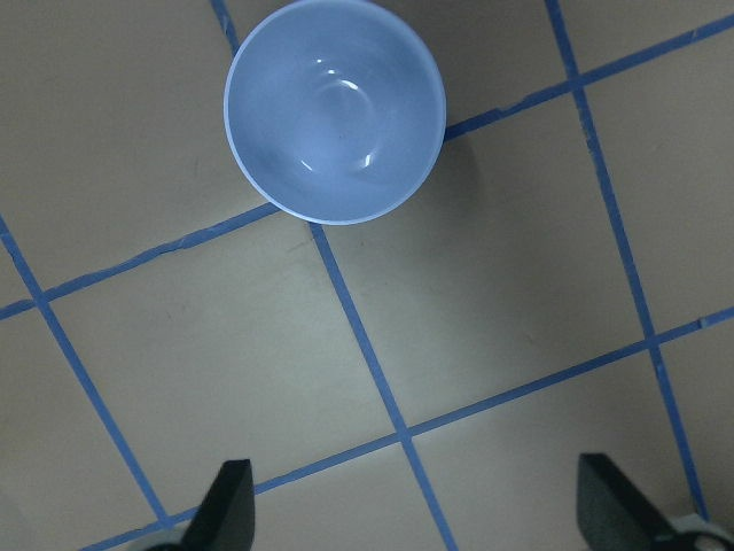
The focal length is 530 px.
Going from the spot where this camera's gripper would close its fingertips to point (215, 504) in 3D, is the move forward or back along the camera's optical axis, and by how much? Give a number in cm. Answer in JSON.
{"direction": "back", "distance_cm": 4.0}

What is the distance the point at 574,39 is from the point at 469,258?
0.19 m

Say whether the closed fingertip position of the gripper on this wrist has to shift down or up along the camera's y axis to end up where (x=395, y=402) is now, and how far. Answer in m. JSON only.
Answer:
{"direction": "down", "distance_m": 0.056}

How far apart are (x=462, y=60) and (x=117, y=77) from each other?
271 mm

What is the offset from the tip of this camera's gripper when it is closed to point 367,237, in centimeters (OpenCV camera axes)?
(-1.5, -9.2, 28.9)

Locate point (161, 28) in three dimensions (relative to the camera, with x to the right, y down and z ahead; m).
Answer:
(-0.161, -0.192, 0.409)

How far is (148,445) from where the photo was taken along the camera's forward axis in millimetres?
483

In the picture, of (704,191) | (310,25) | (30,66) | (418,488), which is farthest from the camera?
(418,488)

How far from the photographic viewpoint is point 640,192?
0.45m

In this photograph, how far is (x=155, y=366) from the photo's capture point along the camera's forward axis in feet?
1.53

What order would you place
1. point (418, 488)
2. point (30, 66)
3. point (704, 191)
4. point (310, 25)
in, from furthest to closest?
point (418, 488) > point (704, 191) > point (30, 66) > point (310, 25)

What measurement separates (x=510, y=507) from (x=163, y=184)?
432mm

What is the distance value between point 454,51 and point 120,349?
0.38 meters

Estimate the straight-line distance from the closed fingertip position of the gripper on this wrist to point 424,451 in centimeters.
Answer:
35.3

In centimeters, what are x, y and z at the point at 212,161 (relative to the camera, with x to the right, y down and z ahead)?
(-12.7, -9.4, 43.1)

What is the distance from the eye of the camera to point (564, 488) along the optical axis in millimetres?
508

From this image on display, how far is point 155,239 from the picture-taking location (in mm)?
443

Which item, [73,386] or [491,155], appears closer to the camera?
[491,155]

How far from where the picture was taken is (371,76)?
40.6 centimetres

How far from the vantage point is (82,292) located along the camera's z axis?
0.45 m

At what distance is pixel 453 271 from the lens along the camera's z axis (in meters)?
0.46

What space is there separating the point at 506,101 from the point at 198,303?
306mm

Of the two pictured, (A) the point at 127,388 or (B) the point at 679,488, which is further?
(B) the point at 679,488

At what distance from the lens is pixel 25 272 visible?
0.45 m

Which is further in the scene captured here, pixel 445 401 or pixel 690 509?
pixel 690 509

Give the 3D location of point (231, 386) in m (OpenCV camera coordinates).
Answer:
(-0.124, 0.097, 0.474)

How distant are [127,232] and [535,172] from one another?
0.34m
